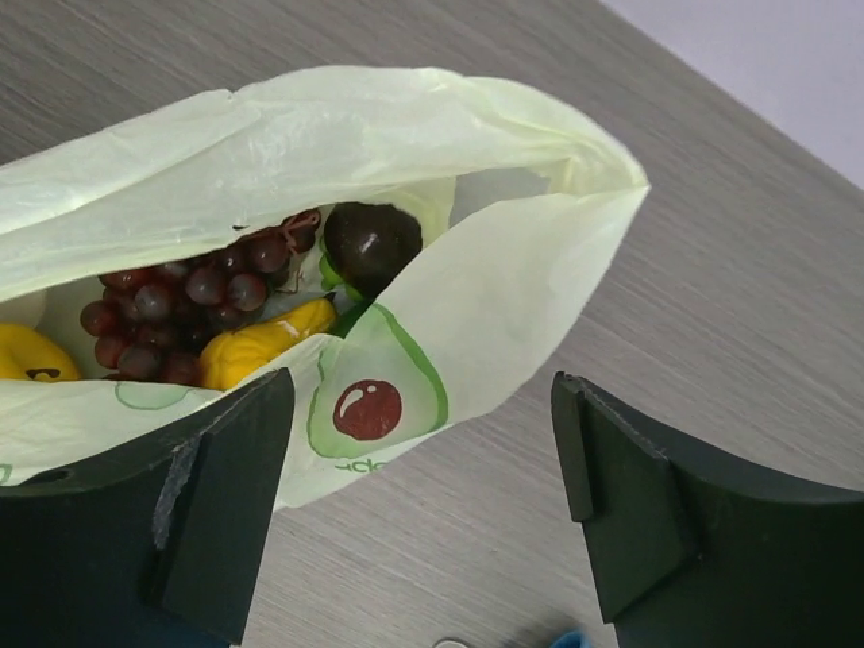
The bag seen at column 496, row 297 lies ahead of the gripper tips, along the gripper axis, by 1.7 inches.
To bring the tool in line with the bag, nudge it right.
